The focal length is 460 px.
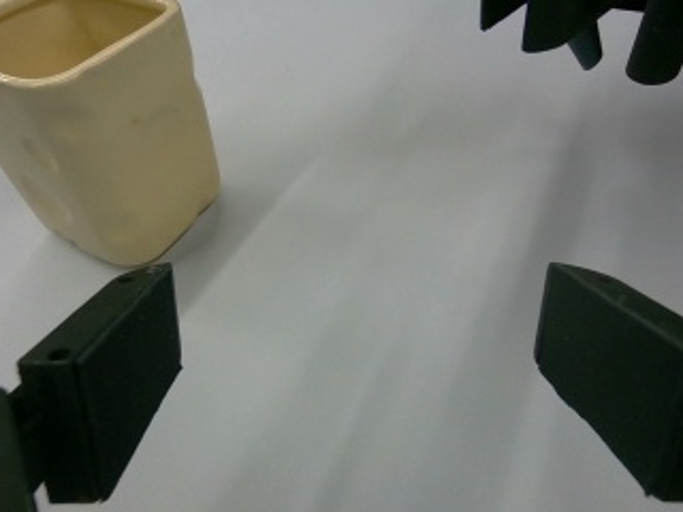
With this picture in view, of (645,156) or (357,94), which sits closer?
(645,156)

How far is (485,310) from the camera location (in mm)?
226

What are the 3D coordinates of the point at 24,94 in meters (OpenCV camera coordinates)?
(-0.111, -0.056, 0.156)

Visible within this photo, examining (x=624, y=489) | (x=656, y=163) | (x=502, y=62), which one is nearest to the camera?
(x=624, y=489)

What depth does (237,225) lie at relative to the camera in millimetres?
260

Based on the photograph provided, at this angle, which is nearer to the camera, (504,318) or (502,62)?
(504,318)

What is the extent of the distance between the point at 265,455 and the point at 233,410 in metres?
0.023

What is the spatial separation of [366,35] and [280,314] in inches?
11.94

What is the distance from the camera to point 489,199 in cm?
27.8

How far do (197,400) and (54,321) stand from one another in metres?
0.085

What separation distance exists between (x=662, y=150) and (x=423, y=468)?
0.268 m

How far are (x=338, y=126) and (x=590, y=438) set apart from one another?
0.236 meters

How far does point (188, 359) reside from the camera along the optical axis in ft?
0.671

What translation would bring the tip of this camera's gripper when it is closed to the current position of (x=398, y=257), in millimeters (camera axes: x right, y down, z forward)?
(25, -7, 133)

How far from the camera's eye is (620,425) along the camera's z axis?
0.066 metres

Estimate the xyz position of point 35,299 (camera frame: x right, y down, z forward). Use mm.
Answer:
(-153, 22, 223)

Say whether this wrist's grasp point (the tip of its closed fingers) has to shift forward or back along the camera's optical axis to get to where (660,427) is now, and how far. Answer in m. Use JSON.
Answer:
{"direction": "back", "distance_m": 0.055}

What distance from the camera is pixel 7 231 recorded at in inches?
9.98

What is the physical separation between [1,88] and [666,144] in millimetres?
371

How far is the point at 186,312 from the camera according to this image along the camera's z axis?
0.725 ft

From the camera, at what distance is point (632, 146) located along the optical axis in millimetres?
313

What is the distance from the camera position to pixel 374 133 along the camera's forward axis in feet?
1.047

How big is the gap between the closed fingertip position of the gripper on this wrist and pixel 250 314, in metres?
0.120

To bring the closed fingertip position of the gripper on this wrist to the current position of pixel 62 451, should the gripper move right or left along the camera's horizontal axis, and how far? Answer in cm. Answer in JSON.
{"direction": "left", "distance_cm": 4.0}

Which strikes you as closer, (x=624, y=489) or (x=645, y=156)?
(x=624, y=489)

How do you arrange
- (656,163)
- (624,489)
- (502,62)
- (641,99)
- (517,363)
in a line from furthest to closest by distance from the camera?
(502,62)
(641,99)
(656,163)
(517,363)
(624,489)

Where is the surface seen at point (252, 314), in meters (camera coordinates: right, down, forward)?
(-0.043, 0.028, 0.221)
